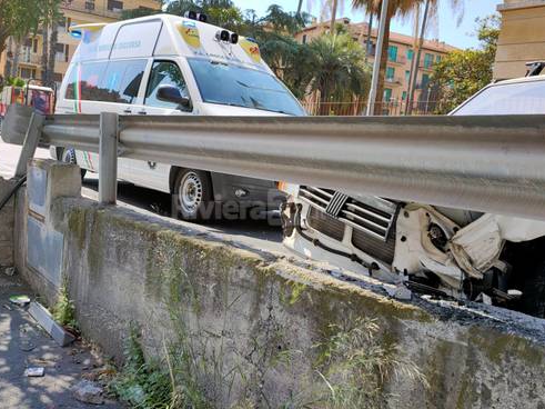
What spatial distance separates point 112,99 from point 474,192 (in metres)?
6.91

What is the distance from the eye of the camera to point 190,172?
6.69 metres

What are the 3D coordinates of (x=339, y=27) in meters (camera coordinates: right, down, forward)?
(5.29, -14.09, 44.26)

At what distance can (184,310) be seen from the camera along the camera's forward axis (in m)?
2.82

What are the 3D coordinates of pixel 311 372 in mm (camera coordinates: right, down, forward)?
(154, 667, 2203)

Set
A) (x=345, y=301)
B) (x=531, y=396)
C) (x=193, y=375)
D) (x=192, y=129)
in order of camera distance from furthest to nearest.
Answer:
1. (x=192, y=129)
2. (x=193, y=375)
3. (x=345, y=301)
4. (x=531, y=396)

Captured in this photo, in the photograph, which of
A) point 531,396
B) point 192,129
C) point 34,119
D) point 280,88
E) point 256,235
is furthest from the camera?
point 280,88

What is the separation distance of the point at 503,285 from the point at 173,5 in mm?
26805

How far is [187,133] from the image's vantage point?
3.30m

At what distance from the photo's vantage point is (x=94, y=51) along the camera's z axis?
9.08 meters

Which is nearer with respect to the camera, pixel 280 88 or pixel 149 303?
pixel 149 303

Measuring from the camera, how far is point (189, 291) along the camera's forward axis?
280cm

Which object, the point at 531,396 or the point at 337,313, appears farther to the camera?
the point at 337,313

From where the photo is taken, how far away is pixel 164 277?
2.95 m

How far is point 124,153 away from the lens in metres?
3.90

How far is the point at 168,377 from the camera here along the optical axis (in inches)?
109

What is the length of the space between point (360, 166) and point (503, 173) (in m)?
0.62

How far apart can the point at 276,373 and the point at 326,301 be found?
0.43m

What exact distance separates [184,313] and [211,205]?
3.75 metres

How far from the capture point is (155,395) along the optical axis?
2769 mm

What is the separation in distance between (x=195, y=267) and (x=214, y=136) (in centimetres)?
76

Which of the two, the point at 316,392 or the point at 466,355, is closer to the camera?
the point at 466,355

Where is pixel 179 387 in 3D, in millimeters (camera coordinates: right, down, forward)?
(-440, 861, 2595)
